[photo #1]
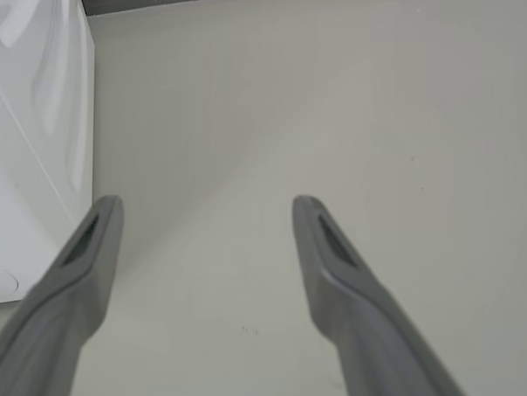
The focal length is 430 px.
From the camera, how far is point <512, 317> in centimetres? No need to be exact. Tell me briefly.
Approximately 50 centimetres.

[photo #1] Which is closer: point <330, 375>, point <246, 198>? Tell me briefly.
Point <330, 375> is nearer.

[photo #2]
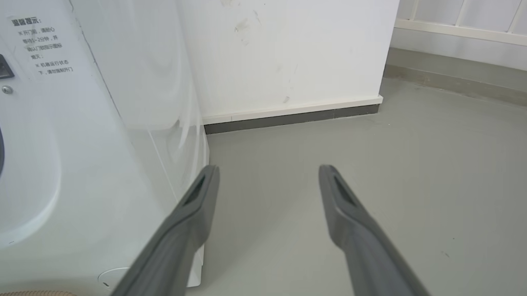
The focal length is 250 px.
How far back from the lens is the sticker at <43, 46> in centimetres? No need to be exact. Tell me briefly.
I'd estimate 21 centimetres.

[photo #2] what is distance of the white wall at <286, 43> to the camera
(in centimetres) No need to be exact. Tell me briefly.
Roughly 82 centimetres.

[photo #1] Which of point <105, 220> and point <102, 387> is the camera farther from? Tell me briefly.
Point <102, 387>.

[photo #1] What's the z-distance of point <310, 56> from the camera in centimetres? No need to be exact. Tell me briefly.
That's 74 centimetres.

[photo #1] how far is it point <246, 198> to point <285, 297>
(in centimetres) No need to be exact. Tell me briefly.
That's roughly 14 centimetres.

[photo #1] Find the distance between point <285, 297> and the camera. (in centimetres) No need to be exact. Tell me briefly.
The depth is 50 centimetres.

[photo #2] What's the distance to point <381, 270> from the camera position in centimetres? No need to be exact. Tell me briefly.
The camera is 7 centimetres from point <381, 270>.

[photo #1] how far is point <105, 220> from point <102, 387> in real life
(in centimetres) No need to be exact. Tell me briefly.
approx 41 centimetres

